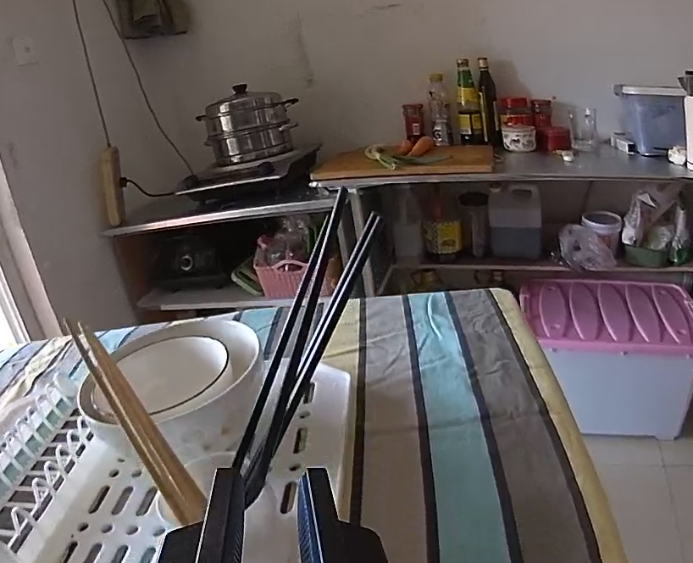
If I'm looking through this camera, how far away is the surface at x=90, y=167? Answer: Approximately 1.36 m.
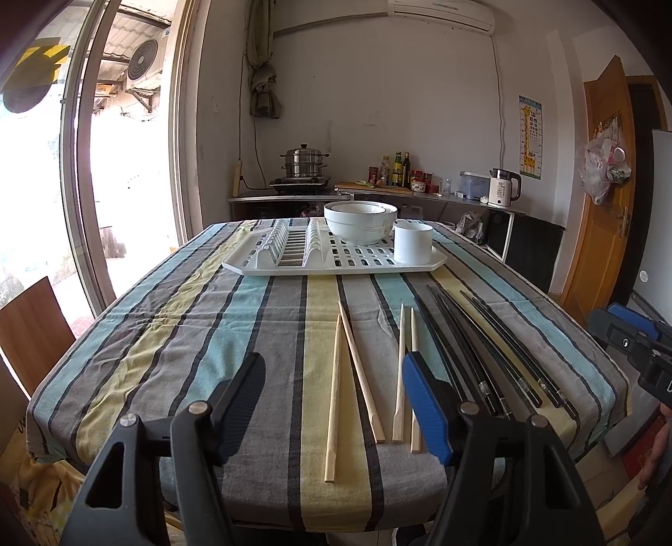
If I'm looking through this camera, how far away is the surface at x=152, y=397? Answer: Approximately 0.17 m.
